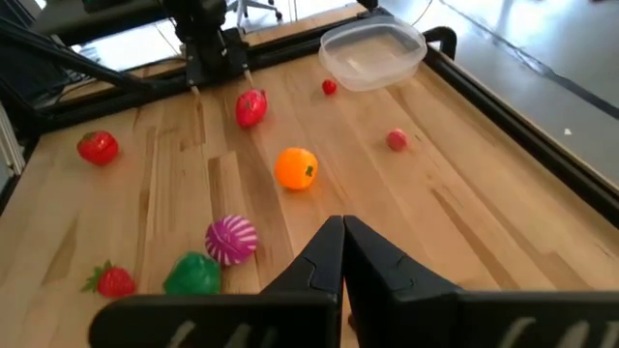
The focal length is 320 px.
**If a scanner read this picture from top to bottom, which of the orange at (297, 162) or the strawberry at (110, 281) would get scanned first?**
the orange

**To reach the orange at (297, 162) starting at the strawberry at (110, 281), which would be the wrong way to move in the image, right or left?**
left

**Which way, leftward or rightward in the camera's view, must the orange at (297, 162) be slid to knock into the strawberry at (110, 281)?**
leftward

